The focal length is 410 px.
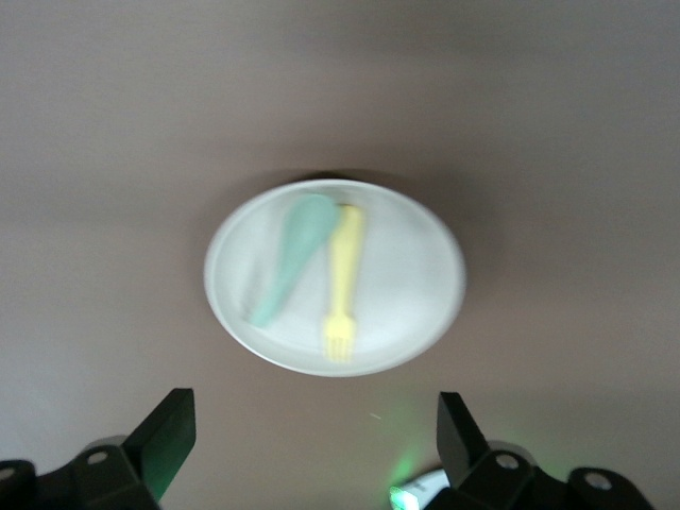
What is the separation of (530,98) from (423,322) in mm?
195

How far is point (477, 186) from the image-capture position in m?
0.302

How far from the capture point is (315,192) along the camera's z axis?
296mm

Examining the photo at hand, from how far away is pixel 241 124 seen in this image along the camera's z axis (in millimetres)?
274

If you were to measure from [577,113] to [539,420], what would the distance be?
0.355m

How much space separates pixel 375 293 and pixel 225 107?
0.619 ft

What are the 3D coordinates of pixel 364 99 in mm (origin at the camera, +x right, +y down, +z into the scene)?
(14, -103, 265)

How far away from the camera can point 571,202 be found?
12.18 inches

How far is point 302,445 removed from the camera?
0.499 meters

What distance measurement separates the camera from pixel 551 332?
15.35 inches

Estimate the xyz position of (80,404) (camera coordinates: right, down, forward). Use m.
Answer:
(-0.290, 0.159, 0.449)

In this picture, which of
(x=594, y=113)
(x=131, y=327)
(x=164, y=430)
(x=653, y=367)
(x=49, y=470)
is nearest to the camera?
(x=164, y=430)

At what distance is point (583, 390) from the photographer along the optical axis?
0.441 metres

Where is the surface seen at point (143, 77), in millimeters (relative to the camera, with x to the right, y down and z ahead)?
(-125, -114, 256)

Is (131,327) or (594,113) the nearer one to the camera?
(594,113)

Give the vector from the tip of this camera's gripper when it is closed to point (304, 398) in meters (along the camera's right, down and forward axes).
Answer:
(-0.032, 0.089, 0.283)

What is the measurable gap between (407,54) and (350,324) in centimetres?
22.4

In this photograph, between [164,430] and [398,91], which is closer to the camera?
[164,430]

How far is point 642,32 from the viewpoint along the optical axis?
24.4 cm

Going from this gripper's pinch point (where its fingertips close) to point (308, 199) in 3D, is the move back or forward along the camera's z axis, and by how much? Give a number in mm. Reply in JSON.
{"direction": "forward", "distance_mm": 132}

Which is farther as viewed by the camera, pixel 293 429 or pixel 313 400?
pixel 293 429

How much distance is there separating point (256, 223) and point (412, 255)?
0.126 metres

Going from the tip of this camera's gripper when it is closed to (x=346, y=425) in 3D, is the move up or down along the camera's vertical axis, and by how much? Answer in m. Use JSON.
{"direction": "down", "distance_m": 0.130}

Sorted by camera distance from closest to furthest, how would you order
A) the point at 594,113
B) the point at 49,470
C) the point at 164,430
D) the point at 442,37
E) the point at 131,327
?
the point at 164,430, the point at 442,37, the point at 594,113, the point at 131,327, the point at 49,470

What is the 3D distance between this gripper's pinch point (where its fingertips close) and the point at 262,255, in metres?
0.187

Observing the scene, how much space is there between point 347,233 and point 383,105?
0.316 feet

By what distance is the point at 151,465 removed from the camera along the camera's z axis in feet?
0.390
